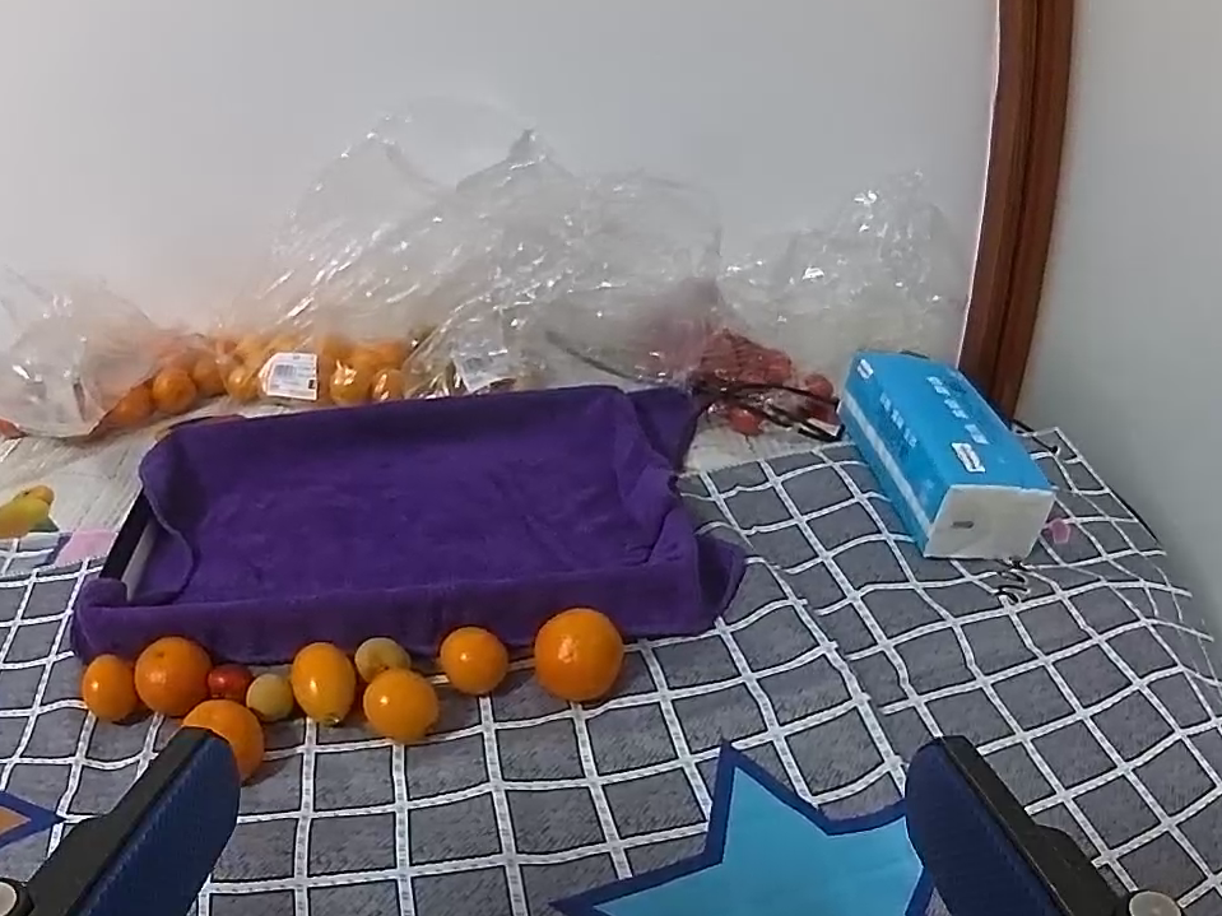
To keep a napkin apart from the blue tissue pack, which side of the photo, right or left, should it be placed on? Answer in JSON. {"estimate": "left"}
With columns numbered from the left edge, is the column shift that would bring the blue tissue pack to the centre positive or negative? Answer in JSON. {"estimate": "negative"}
If both were equally far from the lens, would the large orange at (575,654) block more of the view behind it than the blue tissue pack? Answer in JSON. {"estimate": "no"}
If the image were cropped to keep only x < width / 2, would the part of the purple towel at (419,521) be cut out? Answer in JSON. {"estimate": "no"}
With only a small cloth at hand, which would be harder to cover completely, the large orange at (575,654) or the blue tissue pack? Answer in JSON. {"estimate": "the blue tissue pack"}
With pixel columns counted from the left edge, is the purple towel at (419,521)'s column minus the centre column positive or negative? Answer in JSON. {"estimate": "negative"}
